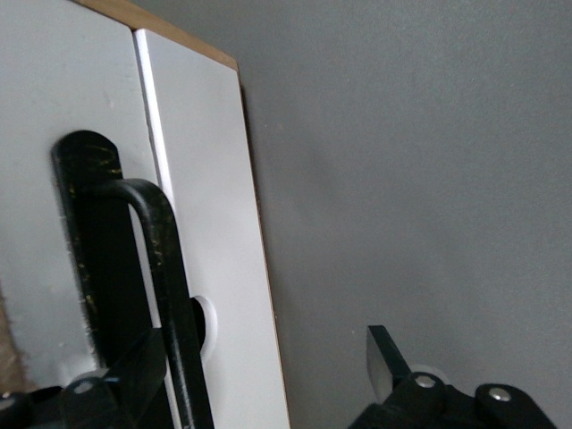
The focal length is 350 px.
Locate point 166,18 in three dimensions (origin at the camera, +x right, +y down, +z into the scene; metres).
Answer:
(-0.102, -0.167, 0.287)

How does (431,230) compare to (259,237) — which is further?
(259,237)

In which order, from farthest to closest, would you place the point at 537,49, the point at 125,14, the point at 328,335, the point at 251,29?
the point at 328,335, the point at 251,29, the point at 537,49, the point at 125,14

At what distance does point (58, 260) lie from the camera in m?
0.124

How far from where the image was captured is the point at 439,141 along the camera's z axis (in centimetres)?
23.8

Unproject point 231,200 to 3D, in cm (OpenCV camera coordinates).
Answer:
(-3.9, -1.2, 24.0)

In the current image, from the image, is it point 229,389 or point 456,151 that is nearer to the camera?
point 229,389

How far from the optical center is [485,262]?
9.53 inches

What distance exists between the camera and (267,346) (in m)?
0.279

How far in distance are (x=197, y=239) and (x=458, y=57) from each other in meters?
0.203

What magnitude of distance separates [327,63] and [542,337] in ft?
0.806

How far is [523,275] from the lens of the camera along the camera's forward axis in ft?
0.774

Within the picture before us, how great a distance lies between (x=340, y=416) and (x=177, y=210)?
0.237 m

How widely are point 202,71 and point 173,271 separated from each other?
14.2cm

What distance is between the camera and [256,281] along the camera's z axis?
0.268 m

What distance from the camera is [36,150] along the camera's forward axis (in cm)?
12.0

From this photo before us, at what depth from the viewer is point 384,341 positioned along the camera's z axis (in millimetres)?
132
